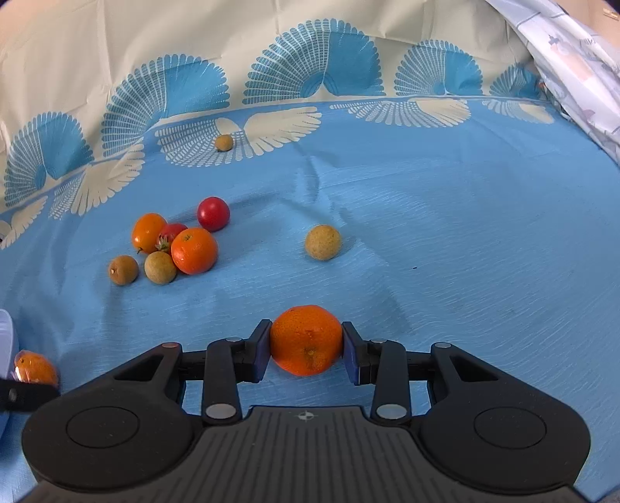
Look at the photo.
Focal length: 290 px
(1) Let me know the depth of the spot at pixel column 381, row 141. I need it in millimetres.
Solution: The spot at pixel column 381, row 141 sits about 344 mm away.
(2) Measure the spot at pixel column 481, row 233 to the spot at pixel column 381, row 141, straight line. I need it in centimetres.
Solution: It comes to 19.2 cm.
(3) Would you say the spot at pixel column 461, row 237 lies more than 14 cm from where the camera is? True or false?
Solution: True.
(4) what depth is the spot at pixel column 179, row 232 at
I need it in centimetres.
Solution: About 23.1 cm from the camera.
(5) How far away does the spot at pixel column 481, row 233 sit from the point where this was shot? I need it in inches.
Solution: That's 8.3 in.
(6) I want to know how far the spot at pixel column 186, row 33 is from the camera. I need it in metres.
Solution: It's roughly 0.351 m from the lens.
